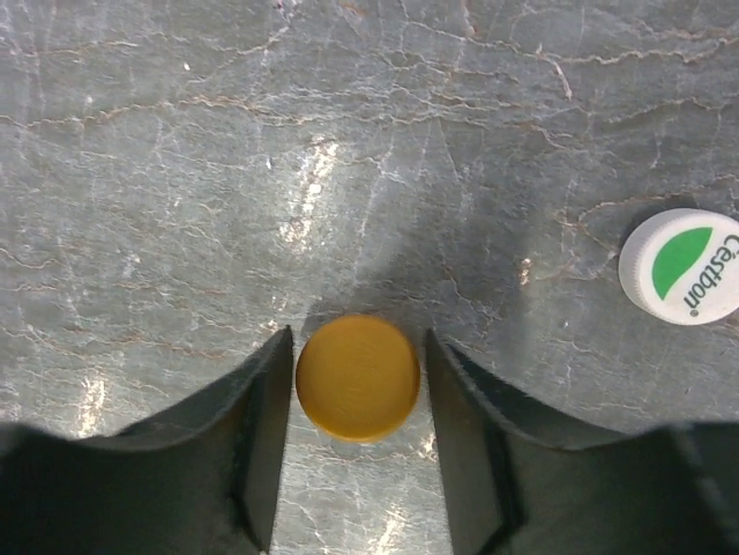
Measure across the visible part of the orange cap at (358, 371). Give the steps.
Real span ≈ 3.9 cm
Endpoints: (358, 315), (358, 442)
Span in pixels = 442 - 315 = 127 px
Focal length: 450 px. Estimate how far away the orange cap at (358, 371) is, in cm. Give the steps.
Depth = focal length × real span / span in pixels = 450 × 3.9 / 127 = 13.8 cm
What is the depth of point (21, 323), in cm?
18.3
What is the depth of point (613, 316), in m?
0.140
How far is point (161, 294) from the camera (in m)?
0.168
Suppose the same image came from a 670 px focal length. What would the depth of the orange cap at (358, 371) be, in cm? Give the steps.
Depth = focal length × real span / span in pixels = 670 × 3.9 / 127 = 20.6 cm
